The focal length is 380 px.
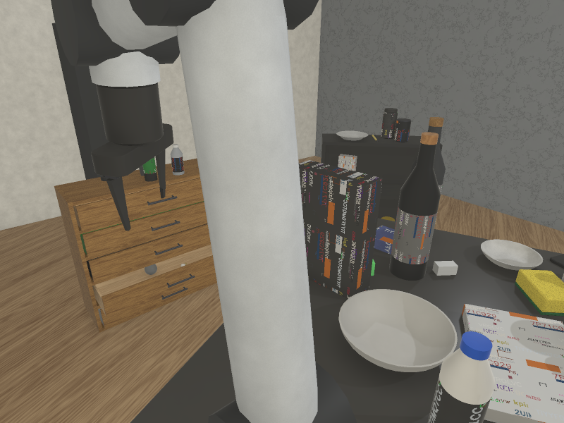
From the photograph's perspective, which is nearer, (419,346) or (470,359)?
(470,359)

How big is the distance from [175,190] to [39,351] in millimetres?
986

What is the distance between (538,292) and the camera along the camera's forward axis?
2.298ft

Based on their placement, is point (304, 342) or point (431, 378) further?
point (431, 378)

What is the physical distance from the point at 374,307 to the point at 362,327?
5.0cm

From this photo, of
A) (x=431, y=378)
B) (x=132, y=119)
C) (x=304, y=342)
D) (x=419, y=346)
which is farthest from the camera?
(x=419, y=346)

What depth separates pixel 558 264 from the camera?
845 millimetres

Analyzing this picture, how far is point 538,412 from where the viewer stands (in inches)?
19.04

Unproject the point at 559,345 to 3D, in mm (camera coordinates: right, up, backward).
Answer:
(437, -212, -592)

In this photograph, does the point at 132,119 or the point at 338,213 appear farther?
the point at 338,213

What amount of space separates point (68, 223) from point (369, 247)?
1558mm

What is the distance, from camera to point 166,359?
1.732 m

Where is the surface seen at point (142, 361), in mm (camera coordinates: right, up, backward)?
(-642, -687, -1723)

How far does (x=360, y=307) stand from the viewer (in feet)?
2.201

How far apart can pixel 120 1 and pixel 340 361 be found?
1.783 feet

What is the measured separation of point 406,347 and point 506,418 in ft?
0.518

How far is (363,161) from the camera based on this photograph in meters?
2.152

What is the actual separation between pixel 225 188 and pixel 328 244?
47.6 cm

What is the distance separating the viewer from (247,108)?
25.3cm

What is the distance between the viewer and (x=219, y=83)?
249 mm

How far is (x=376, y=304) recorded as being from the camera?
68.1 cm

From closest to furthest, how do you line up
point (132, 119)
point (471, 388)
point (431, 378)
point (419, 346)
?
point (471, 388), point (132, 119), point (431, 378), point (419, 346)

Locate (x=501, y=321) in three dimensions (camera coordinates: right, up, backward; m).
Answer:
(0.375, -0.189, -0.642)
